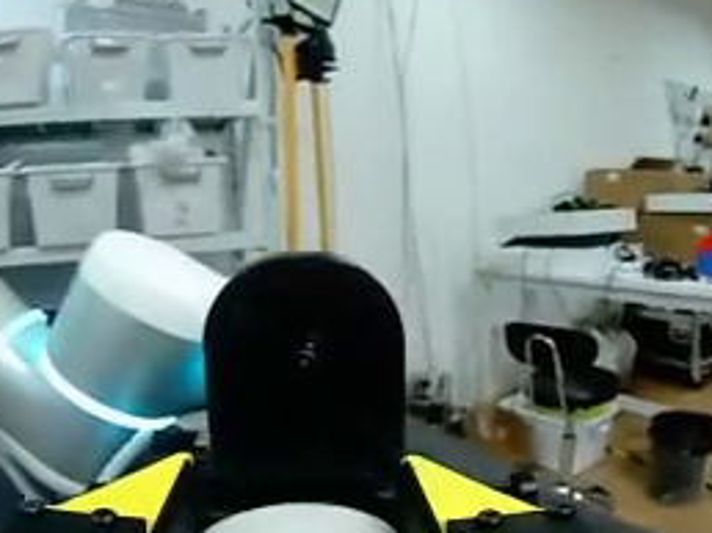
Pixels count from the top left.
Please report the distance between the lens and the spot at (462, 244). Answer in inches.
109.6 inches.
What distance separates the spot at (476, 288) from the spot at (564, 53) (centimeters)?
150.8 centimeters.
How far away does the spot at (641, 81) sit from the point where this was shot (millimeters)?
3465 millimeters.
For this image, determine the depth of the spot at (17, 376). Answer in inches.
11.5 inches.
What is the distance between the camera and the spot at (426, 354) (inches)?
107.4 inches.
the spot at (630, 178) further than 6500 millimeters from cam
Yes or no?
No.
